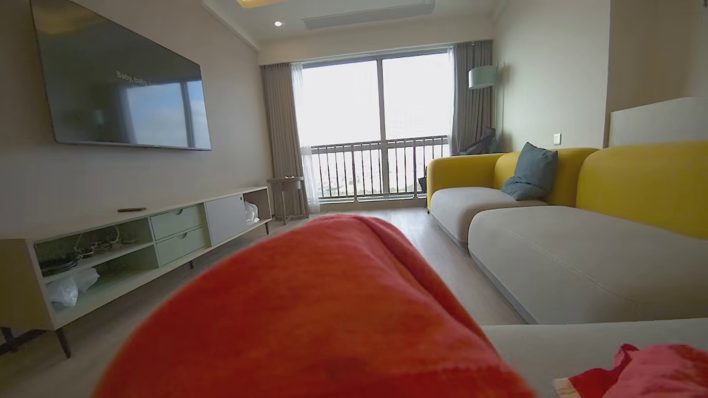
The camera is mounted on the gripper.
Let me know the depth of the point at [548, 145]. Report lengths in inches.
82.1 in.
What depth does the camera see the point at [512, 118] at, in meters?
2.658 m.
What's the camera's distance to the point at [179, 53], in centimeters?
212.3 cm.
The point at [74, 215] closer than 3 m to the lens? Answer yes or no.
Yes.
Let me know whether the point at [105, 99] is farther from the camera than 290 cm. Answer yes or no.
No.
